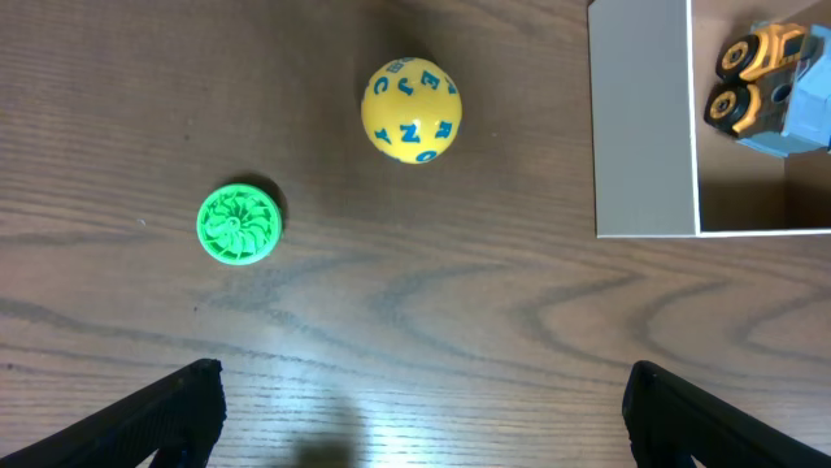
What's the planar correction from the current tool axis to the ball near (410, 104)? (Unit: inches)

Left 0.2 inches, then up 1.3 inches.

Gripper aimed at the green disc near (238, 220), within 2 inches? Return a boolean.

False

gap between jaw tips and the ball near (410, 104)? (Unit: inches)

Roughly 7.4 inches.

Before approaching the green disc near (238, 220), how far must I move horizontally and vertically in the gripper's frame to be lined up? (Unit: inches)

Left 4.5 inches, then down 1.4 inches.

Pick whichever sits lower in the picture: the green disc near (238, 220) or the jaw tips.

The jaw tips.

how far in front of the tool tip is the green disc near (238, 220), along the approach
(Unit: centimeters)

Roughly 17.2 centimeters.

